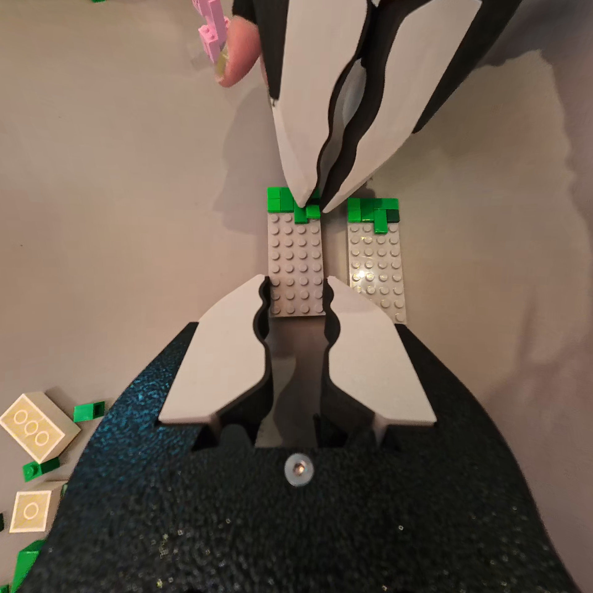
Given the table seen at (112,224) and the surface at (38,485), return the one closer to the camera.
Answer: The surface at (38,485)
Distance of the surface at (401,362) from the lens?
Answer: 7.8 cm
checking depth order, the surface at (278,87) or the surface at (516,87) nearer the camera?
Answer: The surface at (278,87)
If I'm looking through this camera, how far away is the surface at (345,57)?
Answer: 9.1 cm
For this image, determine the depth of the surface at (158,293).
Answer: 15.1 cm
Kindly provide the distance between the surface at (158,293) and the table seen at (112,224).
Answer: 5.8 cm
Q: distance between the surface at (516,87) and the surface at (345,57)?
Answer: 18.9 cm
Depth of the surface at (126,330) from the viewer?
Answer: 14.6 cm
